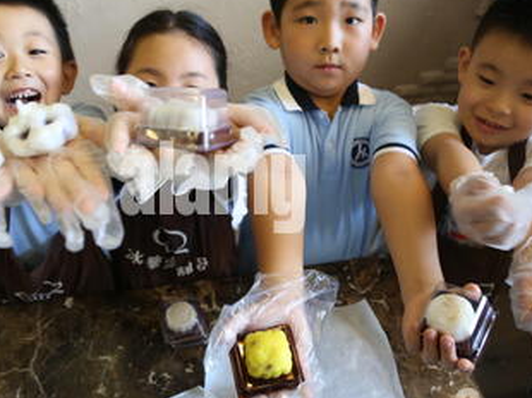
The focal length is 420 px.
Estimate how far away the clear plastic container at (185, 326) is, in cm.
61.9
